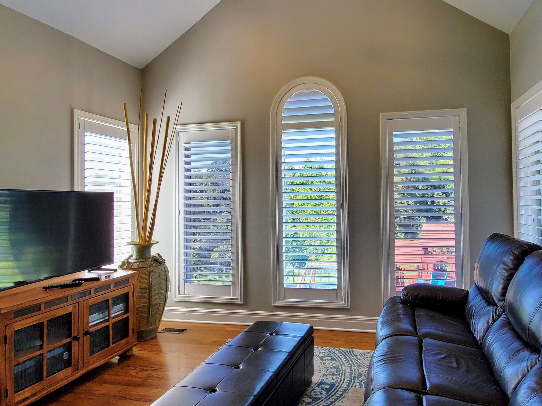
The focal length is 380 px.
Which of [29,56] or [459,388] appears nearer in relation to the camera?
[459,388]

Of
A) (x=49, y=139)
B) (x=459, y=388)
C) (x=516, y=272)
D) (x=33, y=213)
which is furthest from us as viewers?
(x=49, y=139)

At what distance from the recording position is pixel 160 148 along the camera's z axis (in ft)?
14.2

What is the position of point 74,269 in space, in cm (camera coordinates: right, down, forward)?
(-153, 52, 296)

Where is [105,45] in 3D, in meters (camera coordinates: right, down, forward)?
(-1.64, -1.56, 3.77)

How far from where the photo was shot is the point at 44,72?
317cm

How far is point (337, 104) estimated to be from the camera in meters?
3.84

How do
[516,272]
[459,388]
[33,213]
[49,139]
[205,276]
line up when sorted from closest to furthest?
[459,388] → [516,272] → [33,213] → [49,139] → [205,276]

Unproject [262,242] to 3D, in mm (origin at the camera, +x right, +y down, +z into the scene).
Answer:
(-87, 414, 4016)

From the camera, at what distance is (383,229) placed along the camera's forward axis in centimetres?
371

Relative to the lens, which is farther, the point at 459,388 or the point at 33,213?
the point at 33,213

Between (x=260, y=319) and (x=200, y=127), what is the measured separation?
7.09ft

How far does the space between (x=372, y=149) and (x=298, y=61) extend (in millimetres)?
1197

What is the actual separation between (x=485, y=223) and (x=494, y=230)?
0.11 meters

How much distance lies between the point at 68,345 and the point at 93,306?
0.32 meters

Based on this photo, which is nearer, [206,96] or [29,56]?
[29,56]

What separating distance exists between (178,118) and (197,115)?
9.0 inches

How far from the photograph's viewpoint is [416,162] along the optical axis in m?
3.63

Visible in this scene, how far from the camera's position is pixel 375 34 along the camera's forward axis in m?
3.77

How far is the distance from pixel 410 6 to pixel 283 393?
3.60 m

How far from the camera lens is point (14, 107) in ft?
9.52

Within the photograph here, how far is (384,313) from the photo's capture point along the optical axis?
2.75 meters

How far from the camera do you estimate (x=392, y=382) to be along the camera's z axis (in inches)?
66.0
